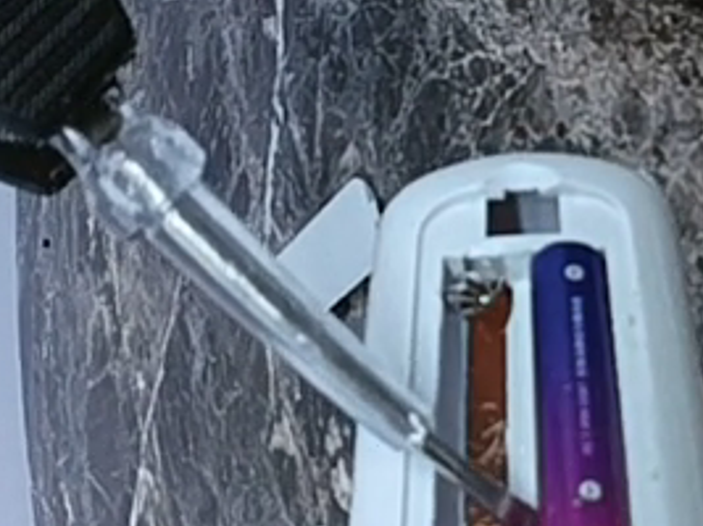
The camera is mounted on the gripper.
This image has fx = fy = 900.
What distance separates the purple-blue battery @ (x=580, y=398) from the camera? I need it in centimetres.
9.9
which of the spot at (x=9, y=443) and the spot at (x=596, y=298) does the camera see from farther away
spot at (x=9, y=443)
Based on this photo, what's the distance between the purple-blue battery @ (x=580, y=398) and the spot at (x=562, y=427)? I need it in centimetres.
0.4
